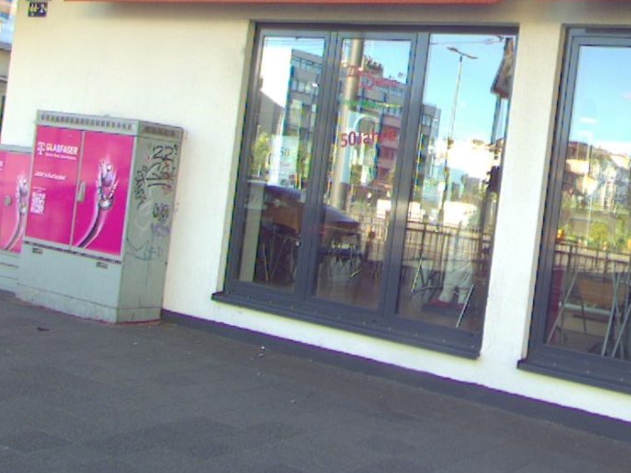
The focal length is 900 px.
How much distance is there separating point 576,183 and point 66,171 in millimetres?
4715

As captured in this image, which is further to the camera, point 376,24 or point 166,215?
point 166,215

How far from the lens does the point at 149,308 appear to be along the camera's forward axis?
8461 millimetres

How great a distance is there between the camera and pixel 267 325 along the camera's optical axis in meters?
7.82

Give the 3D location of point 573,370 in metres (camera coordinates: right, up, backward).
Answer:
(1.78, -0.90, -6.07)

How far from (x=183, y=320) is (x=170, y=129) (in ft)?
5.41

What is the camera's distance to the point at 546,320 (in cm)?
621

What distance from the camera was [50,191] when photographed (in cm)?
882

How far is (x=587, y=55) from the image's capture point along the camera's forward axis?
651 cm

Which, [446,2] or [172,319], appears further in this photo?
[172,319]

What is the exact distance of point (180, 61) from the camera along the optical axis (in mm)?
8607

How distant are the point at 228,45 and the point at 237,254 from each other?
1.80 m

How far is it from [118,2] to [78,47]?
1124 millimetres

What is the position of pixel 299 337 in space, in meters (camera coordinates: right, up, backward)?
(-0.10, -0.79, -7.57)

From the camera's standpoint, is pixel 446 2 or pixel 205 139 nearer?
pixel 446 2

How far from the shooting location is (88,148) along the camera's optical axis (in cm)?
851

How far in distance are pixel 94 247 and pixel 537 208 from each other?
13.4 feet

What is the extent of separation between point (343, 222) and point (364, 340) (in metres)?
3.61

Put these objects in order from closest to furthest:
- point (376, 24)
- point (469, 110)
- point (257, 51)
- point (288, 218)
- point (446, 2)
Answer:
point (446, 2) → point (376, 24) → point (257, 51) → point (288, 218) → point (469, 110)

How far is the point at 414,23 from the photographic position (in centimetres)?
699

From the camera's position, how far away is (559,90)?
6.23 meters

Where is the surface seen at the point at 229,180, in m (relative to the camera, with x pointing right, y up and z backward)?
(-0.72, 0.48, -8.16)

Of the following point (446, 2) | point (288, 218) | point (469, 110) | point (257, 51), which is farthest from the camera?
point (469, 110)
